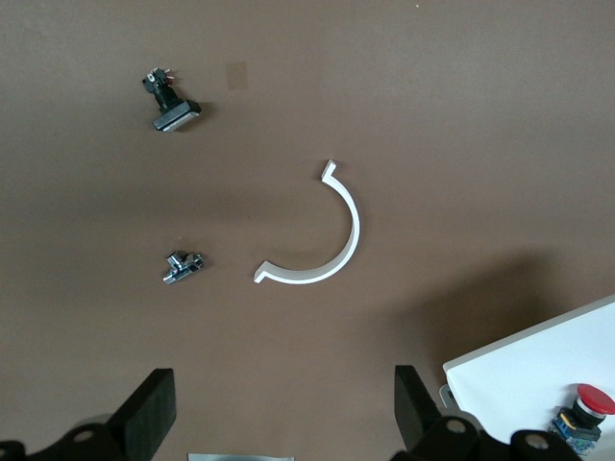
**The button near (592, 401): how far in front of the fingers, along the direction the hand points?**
Estimated 9.4in.

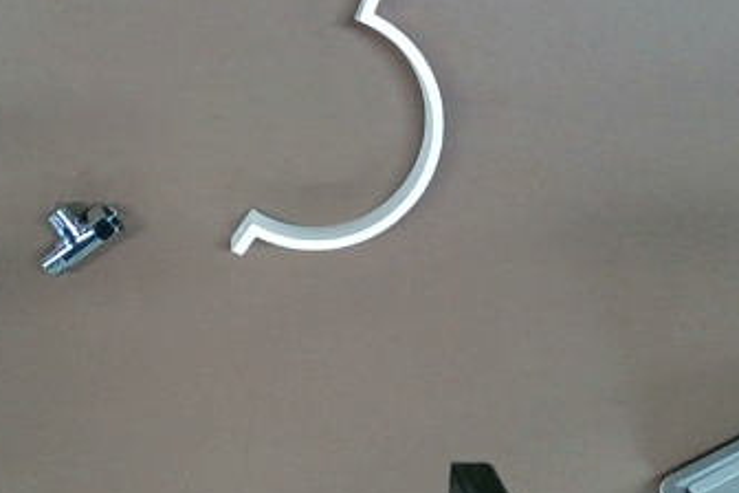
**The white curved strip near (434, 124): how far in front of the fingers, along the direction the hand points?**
Estimated 15.3in.

